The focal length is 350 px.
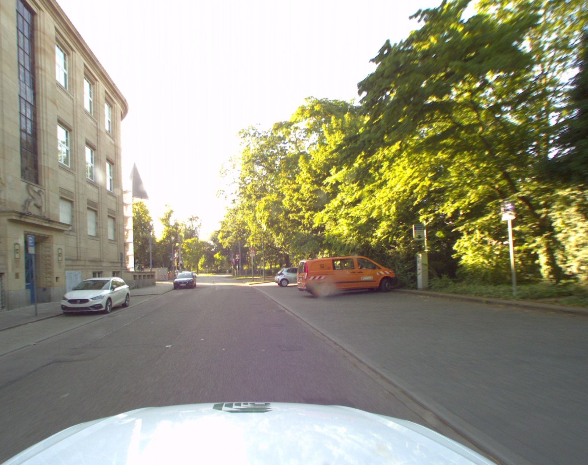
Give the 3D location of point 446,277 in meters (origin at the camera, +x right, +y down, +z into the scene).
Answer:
(6.46, 2.00, 16.54)

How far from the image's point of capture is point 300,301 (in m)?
15.9

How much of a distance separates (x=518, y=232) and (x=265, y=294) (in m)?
12.8

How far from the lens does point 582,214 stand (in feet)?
33.1

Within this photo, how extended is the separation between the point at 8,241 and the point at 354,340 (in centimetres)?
1437

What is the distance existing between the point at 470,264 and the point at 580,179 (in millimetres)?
6082

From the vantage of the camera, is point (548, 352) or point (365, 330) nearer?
point (548, 352)

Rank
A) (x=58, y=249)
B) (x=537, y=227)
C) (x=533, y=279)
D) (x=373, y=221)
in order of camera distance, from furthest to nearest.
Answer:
(x=373, y=221), (x=58, y=249), (x=533, y=279), (x=537, y=227)

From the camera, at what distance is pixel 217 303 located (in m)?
15.9

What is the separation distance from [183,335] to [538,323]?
25.7 feet

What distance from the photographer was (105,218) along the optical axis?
2364 centimetres

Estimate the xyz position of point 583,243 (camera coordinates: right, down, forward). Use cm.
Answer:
(736, 37, 1056)

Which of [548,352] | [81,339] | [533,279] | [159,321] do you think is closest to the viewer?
[548,352]

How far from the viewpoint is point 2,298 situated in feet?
40.9

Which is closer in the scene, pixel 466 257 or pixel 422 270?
pixel 466 257

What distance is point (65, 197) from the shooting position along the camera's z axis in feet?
60.6

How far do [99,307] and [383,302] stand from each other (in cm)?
1090

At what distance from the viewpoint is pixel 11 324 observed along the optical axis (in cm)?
977

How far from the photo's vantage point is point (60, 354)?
6.14m

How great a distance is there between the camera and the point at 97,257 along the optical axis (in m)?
22.2

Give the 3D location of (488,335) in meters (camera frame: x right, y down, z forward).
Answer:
(3.70, 2.02, 7.41)

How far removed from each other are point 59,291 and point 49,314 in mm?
4963

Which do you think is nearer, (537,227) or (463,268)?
(537,227)
